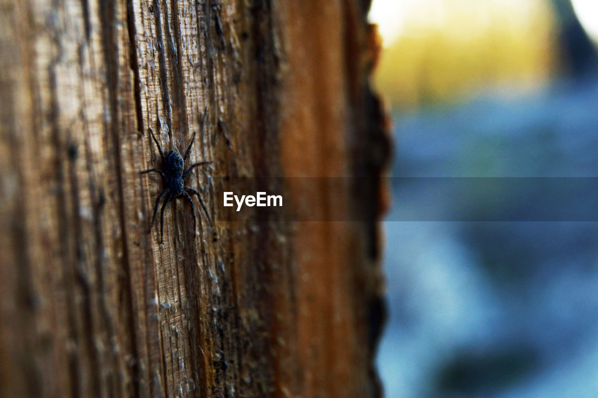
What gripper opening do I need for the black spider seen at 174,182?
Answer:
1.1cm
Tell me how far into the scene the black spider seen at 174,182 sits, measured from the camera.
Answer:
11.5cm
